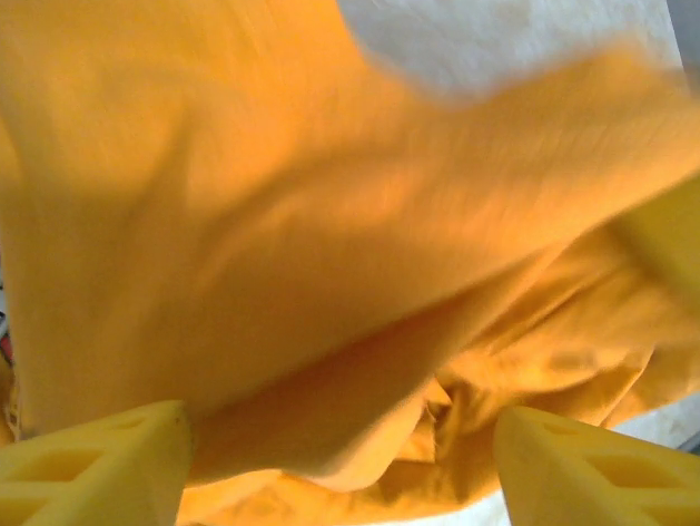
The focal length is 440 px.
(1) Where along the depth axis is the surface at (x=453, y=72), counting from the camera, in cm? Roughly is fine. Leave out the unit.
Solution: 36
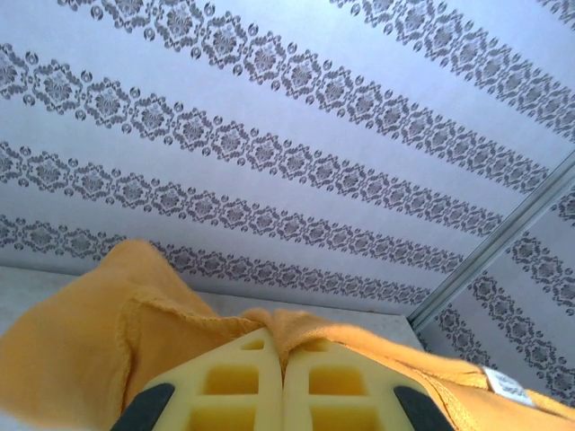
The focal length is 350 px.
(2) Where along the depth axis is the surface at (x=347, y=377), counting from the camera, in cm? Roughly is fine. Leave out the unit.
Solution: 7
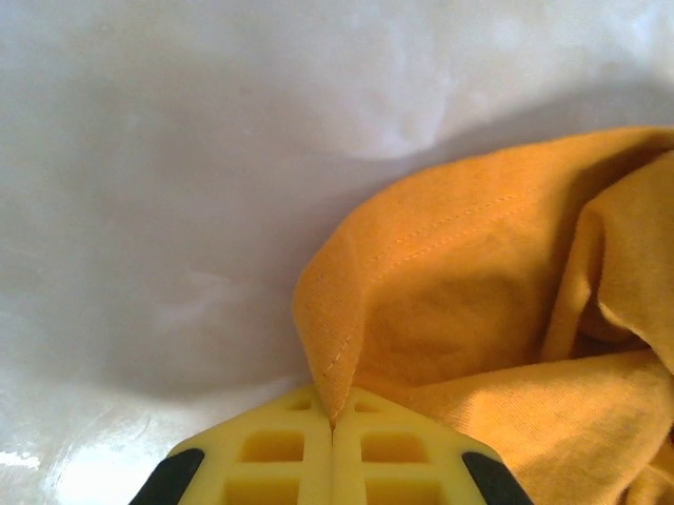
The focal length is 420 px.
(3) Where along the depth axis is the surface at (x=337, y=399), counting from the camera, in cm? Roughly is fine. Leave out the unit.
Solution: 8
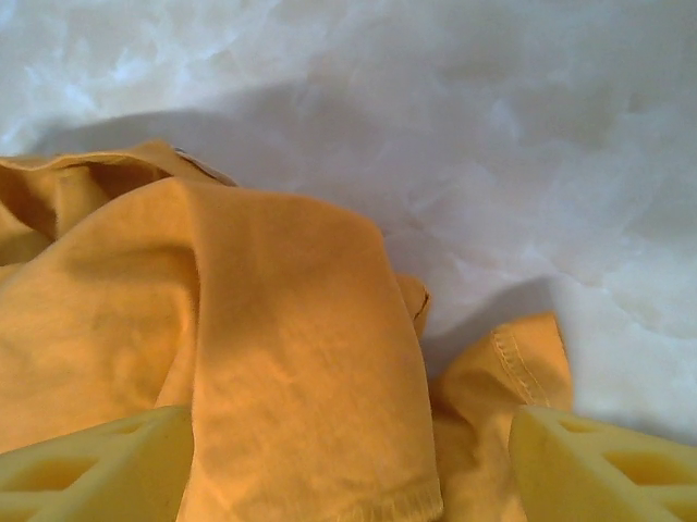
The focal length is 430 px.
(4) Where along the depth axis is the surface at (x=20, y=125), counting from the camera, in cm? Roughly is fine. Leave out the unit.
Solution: 23
